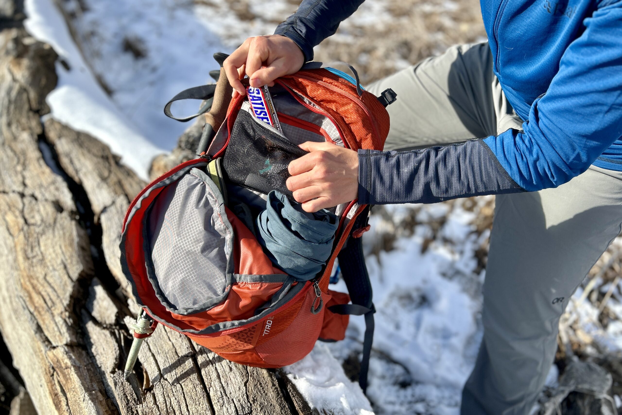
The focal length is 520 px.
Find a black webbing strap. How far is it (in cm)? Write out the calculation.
Pixel: (358, 292)
Edges: (359, 215), (365, 390)
Span in pixels = sqrt((365 - 359)^2 + (390 - 215)^2) = 175 px
Physical span ≈ 27.4 cm
Depth = focal length * physical span / span in pixels = 520 * 27.4 / 175 = 81.4 cm
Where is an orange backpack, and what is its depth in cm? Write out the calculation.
Pixel: (225, 252)
Edges: (203, 345), (317, 66)
Span in pixels = sqrt((317 - 203)^2 + (345 - 66)^2) = 301 px
Physical span ≈ 40.9 cm
Depth = focal length * physical span / span in pixels = 520 * 40.9 / 301 = 70.7 cm
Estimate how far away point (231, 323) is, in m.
0.647
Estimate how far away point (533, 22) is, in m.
0.588
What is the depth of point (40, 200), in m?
0.999
